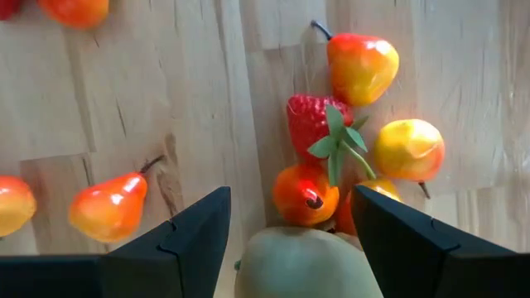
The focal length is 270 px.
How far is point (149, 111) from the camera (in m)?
0.14
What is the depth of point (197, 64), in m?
0.14
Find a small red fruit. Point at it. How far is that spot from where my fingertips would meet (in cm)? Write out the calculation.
Where the fingertips would meet: at (296, 195), depth ≈ 10.9 cm
Small red fruit: at (306, 106), depth ≈ 12.1 cm
Forward = object depth − fingertip depth = 12.1 − 10.9 = 1.2 cm
Right of the fingertips ≈ 0.6 cm
Down from the fingertips ≈ -3.8 cm
Total distance = √(forward² + right² + down²) = √(1.2² + 0.6² + (-3.8)²) = 4.0 cm
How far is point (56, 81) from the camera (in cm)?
14.3
